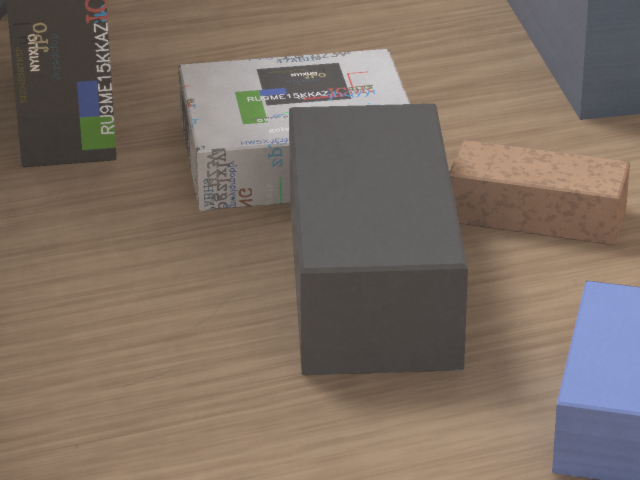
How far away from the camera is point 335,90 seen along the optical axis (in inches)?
32.50

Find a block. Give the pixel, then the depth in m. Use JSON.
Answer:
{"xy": [375, 241], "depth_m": 0.701}

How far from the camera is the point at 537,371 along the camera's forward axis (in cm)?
71.2

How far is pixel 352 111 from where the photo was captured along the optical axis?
777mm

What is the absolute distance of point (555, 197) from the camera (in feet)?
2.538

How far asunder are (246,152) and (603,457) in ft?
0.666

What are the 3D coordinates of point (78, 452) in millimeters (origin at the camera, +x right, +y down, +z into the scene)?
(-78, 68, 676)

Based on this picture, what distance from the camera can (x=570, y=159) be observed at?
0.789 meters

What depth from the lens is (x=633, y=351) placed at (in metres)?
0.672

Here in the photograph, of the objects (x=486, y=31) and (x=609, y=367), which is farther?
(x=486, y=31)

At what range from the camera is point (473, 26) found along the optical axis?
0.931 m

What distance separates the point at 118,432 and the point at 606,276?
19.2 centimetres

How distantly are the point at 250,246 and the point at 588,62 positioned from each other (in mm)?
166

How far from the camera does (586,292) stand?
0.701m

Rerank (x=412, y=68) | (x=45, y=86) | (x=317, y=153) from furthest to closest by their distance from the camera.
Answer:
(x=412, y=68) → (x=45, y=86) → (x=317, y=153)

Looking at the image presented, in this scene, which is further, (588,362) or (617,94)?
(617,94)

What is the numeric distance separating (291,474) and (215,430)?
0.034 metres

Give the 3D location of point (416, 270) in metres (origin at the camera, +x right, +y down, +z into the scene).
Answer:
(0.032, 0.010, 0.688)
